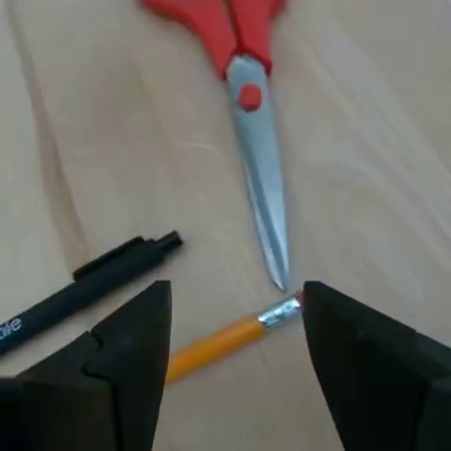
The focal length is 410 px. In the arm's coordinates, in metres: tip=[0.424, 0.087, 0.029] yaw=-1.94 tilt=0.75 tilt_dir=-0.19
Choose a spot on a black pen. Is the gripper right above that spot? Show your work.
Black pen: pixel (51, 312)
Spot straight below the gripper: (243, 315)
Error right in the image ≈ -0.068 m
Error up in the image ≈ 0.002 m
Image right, in the arm's axes = (cos(yaw), sin(yaw)) = (cos(-1.94), sin(-1.94)) = (-0.361, -0.933)
Image up, in the arm's axes = (-sin(yaw), cos(yaw)) = (0.933, -0.361)
Move = error right × image right + error up × image up = -0.068 × (-0.361, -0.933) + 0.002 × (0.933, -0.361) = (0.026, 0.063) m
New position = tip + move = (0.424, 0.087) + (0.026, 0.063) = (0.450, 0.150) m
Distance to move = √(0.026² + 0.063²) = 0.068 m
Lined up (within 0.02 m)? 0.068 ≥ 0.02, so no
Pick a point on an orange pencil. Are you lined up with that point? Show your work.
Orange pencil: pixel (226, 341)
Spot straight below the gripper: (243, 315)
Error right in the image ≈ -0.007 m
Error up in the image ≈ -0.008 m
Image right, in the arm's axes = (cos(yaw), sin(yaw)) = (cos(-1.94), sin(-1.94)) = (-0.361, -0.933)
Image up, in the arm's axes = (-sin(yaw), cos(yaw)) = (0.933, -0.361)
Move = error right × image right + error up × image up = -0.007 × (-0.361, -0.933) + (-0.008) × (0.933, -0.361) = (-0.005, 0.009) m
New position = tip + move = (0.424, 0.087) + (-0.005, 0.009) = (0.419, 0.096) m
Distance to move = √((-0.005)² + 0.009²) = 0.010 m
Lined up (within 0.02 m)? 0.010 < 0.02, so yes
